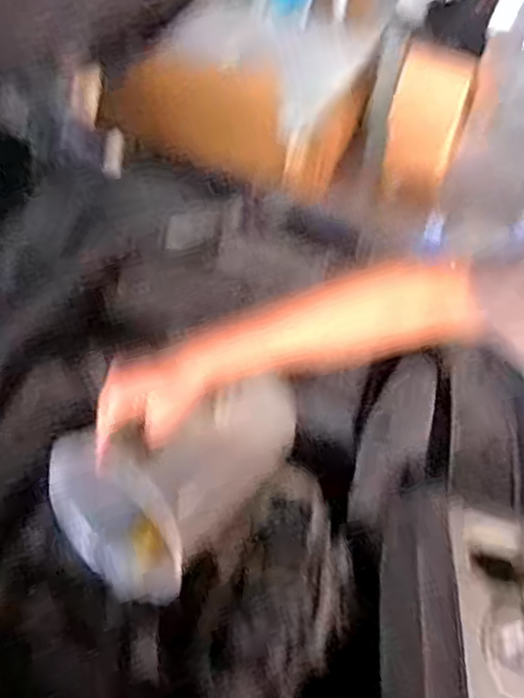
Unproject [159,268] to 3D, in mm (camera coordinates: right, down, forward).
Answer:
(-187, -147, 1312)

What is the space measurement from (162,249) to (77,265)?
6.96 inches

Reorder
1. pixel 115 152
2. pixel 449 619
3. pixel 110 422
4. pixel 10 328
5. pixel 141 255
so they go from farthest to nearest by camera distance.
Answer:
pixel 115 152
pixel 141 255
pixel 10 328
pixel 449 619
pixel 110 422

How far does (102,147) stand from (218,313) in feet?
1.418

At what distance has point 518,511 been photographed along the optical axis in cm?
106.5

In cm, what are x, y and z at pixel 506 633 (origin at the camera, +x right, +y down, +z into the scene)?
(29.2, 34.0, 79.3)

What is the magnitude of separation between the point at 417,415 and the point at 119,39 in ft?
3.043

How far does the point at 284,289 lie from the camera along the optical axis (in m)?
1.396

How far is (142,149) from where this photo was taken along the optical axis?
1510 mm

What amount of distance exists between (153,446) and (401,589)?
0.372 m

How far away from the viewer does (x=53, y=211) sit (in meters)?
1.363

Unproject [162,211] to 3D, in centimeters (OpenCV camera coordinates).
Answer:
(-19.0, -26.6, 138.9)

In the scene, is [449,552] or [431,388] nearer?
[449,552]

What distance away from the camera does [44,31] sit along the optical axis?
4.313ft

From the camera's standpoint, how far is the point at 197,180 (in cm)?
147.5

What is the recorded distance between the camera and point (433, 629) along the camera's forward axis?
77.5 cm

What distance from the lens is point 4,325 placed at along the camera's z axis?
3.592 feet

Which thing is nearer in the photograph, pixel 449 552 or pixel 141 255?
pixel 449 552

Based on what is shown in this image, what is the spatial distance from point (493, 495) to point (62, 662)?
679 mm

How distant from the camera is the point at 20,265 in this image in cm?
113.8

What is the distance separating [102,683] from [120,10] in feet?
3.898

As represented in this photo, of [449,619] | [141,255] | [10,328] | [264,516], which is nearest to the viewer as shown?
[449,619]

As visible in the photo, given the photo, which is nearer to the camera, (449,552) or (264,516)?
(449,552)
